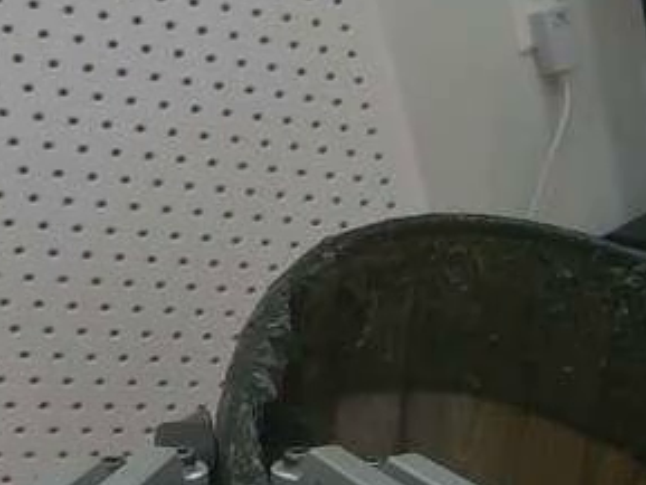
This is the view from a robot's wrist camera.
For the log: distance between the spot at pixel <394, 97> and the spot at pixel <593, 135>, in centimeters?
79.2 centimeters
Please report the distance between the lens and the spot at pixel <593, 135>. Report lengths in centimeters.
130.5 centimeters
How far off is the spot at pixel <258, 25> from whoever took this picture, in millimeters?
513 millimeters
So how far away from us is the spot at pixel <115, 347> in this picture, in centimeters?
50.5 centimeters
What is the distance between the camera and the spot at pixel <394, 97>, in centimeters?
58.6 centimeters
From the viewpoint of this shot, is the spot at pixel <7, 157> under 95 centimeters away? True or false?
true
